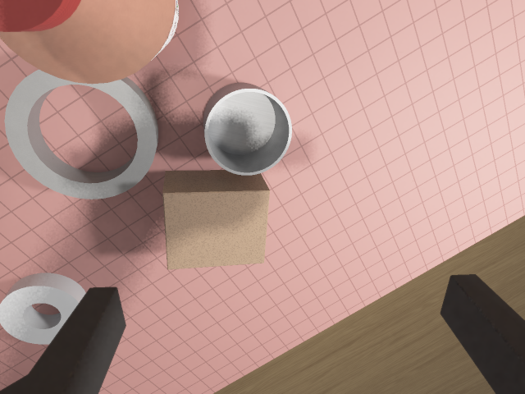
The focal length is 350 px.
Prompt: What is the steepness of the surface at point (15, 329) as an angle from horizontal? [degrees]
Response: 0

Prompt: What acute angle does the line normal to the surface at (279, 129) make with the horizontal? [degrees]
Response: 3

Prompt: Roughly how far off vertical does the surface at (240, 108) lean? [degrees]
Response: 90

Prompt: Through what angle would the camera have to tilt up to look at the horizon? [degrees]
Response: 62

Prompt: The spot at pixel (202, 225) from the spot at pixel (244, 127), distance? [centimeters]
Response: 9

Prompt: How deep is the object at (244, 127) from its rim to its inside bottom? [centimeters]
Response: 4

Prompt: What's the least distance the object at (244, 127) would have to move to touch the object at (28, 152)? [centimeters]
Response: 4

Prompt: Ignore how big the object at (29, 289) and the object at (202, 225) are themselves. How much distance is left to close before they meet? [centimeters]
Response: 10

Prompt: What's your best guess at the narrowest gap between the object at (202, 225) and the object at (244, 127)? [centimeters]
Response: 1

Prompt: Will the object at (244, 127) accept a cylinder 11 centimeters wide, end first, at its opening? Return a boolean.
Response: False

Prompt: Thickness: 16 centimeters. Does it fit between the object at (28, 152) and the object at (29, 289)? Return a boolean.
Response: False

